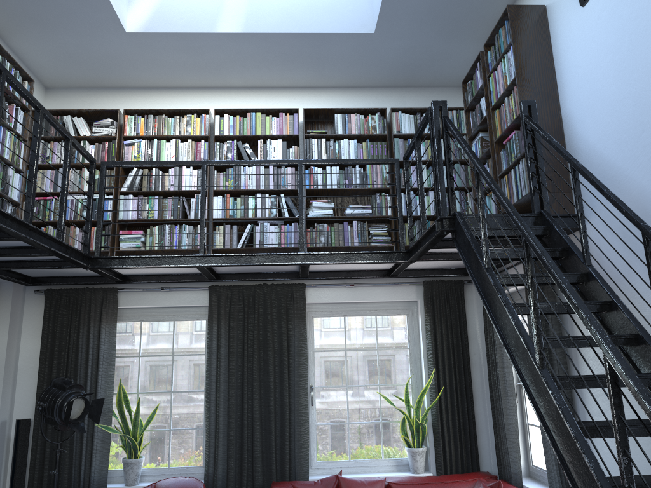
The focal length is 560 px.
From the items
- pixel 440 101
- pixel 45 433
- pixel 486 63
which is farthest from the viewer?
pixel 45 433

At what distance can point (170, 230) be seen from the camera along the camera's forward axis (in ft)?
17.7

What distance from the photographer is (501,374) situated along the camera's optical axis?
4.89 m

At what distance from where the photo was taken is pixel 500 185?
173 inches

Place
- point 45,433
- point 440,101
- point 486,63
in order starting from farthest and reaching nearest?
point 45,433 → point 486,63 → point 440,101

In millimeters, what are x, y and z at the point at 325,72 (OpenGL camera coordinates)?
(-3, 1535, -5813)

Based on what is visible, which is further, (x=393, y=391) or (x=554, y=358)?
(x=393, y=391)

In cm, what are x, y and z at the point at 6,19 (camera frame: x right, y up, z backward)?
(-271, 171, -478)

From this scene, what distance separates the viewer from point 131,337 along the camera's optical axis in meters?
5.52

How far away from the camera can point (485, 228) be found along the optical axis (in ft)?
10.2

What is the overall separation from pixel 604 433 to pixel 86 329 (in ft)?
14.8

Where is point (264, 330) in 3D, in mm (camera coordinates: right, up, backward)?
(-584, -1042, -5365)

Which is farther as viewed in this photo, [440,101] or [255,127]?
[255,127]

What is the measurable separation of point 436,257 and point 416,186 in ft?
3.52

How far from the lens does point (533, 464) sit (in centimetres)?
485

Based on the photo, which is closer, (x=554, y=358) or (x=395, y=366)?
(x=554, y=358)

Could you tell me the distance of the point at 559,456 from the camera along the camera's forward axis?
2224mm

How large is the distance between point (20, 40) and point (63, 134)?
1597 millimetres

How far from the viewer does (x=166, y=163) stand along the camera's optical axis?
485cm

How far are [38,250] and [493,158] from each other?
3535 millimetres

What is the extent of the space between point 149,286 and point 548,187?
3.75m

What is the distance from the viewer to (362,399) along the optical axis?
5.49 m

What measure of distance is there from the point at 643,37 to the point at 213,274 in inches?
157
